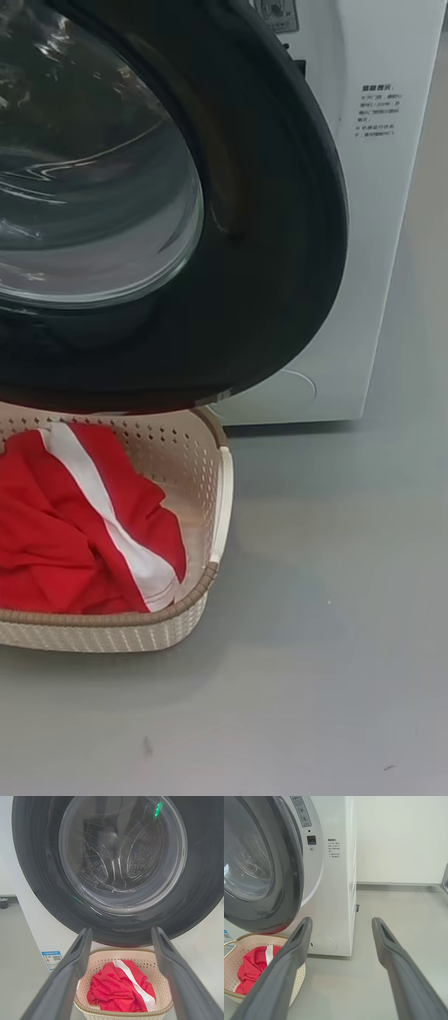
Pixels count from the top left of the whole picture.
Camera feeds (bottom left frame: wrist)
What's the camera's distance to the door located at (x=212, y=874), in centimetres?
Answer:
It's roughly 29.8 centimetres from the lens.
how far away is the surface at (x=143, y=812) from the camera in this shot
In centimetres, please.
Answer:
The camera is 36.6 centimetres from the surface at (x=143, y=812).
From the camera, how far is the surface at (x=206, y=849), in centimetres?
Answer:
Close to 28.5 centimetres.
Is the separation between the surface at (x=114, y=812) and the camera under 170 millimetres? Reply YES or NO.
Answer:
NO
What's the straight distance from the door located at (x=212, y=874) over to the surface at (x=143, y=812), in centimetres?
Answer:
About 22.1 centimetres, straight-line.
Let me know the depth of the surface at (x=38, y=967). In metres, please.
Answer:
Its depth is about 0.676 metres.
